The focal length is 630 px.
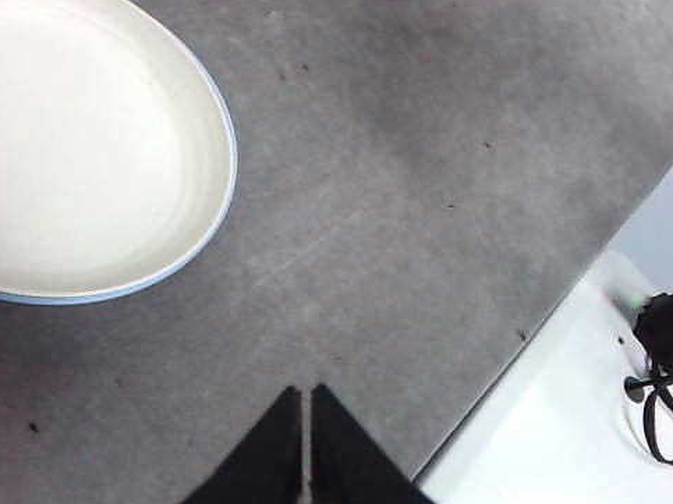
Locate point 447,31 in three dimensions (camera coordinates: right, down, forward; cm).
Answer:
(9.8, -19.5, 56.4)

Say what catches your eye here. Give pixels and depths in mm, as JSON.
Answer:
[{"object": "white plate", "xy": [25, 120], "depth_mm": 309}]

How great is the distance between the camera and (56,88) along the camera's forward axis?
0.32 metres

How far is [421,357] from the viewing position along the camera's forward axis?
410mm

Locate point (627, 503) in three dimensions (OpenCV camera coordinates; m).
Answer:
(0.198, 0.172, 0.444)

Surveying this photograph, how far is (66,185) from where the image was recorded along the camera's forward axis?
30.8 centimetres

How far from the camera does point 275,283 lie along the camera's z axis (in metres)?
0.38

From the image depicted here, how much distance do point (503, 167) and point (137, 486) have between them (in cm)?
37.1

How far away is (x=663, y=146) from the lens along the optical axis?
0.66m

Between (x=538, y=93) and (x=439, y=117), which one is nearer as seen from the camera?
(x=439, y=117)

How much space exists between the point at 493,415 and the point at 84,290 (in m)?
0.27

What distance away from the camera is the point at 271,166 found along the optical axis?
1.353 feet

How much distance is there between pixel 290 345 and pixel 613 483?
0.25 meters

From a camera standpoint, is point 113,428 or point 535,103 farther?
point 535,103

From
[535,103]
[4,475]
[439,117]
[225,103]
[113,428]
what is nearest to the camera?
[4,475]

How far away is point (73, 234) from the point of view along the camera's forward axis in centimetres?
30.0

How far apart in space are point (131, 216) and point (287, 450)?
245 mm

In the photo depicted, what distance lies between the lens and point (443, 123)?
51.3 centimetres
